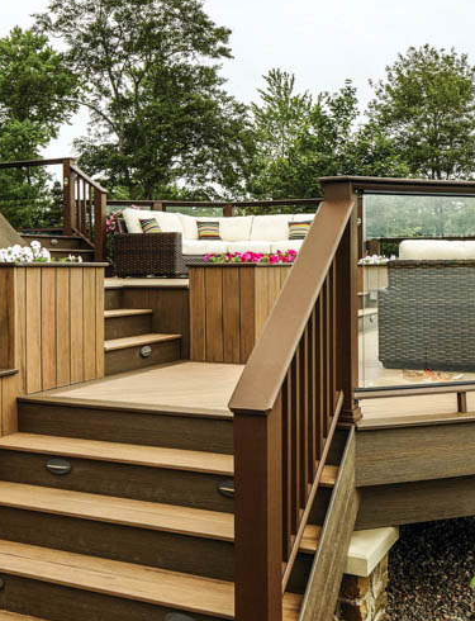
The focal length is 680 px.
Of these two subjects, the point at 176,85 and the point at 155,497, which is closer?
the point at 155,497

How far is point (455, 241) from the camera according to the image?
3.02 meters

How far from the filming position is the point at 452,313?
122 inches

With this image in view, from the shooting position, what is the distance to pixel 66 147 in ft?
67.3

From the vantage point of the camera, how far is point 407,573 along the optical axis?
3.70 metres

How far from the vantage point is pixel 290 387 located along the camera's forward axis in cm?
212

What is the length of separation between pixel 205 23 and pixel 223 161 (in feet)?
14.5

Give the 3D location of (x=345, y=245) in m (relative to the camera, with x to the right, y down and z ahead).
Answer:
(0.42, -0.26, 2.71)

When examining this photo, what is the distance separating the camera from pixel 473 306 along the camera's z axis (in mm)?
3122

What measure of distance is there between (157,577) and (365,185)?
1699mm

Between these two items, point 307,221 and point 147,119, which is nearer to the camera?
point 307,221

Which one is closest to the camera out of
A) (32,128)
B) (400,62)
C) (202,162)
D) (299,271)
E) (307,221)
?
(299,271)

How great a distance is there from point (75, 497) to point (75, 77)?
18868 millimetres

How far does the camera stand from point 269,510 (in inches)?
76.2

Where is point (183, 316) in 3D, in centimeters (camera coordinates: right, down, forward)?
(-42, 4, 519)

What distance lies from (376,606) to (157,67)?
1960 cm

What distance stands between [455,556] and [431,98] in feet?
78.8

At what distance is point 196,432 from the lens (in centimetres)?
301

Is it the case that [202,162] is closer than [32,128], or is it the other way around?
[32,128]

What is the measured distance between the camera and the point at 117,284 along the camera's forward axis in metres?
5.29

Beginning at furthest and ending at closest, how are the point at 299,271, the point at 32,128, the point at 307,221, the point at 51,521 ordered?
the point at 32,128
the point at 307,221
the point at 51,521
the point at 299,271

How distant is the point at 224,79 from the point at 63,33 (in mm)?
5214

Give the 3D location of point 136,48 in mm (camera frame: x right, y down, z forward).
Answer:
(-3136, -8110, 20484)
